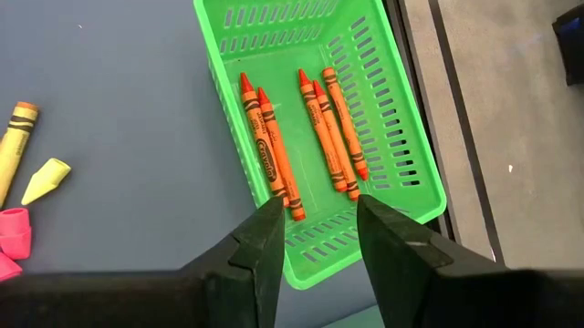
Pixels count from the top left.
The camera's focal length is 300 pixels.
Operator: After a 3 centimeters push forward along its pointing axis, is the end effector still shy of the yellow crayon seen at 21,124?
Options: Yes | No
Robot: Yes
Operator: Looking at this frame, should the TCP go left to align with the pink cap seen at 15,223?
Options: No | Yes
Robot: Yes
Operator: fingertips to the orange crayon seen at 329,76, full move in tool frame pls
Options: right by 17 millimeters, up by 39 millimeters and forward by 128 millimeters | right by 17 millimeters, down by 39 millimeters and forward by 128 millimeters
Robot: right by 17 millimeters, up by 39 millimeters and forward by 128 millimeters
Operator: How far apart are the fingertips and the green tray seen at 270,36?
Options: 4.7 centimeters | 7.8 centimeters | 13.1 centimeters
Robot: 13.1 centimeters
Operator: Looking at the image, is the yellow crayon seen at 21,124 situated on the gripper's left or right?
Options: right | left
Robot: left
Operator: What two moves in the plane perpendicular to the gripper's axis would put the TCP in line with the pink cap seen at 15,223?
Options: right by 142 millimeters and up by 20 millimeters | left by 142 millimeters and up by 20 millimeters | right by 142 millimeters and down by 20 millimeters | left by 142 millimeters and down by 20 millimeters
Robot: left by 142 millimeters and down by 20 millimeters
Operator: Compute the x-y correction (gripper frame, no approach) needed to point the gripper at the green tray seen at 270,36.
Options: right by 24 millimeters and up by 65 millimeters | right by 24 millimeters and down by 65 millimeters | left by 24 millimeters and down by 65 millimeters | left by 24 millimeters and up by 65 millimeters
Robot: left by 24 millimeters and up by 65 millimeters
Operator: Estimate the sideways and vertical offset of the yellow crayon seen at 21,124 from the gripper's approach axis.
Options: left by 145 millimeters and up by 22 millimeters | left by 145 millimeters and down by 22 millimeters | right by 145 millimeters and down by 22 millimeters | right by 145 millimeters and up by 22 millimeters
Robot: left by 145 millimeters and up by 22 millimeters
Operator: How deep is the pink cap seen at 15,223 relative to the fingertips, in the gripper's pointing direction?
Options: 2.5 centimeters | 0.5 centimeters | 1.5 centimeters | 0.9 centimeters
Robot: 2.5 centimeters
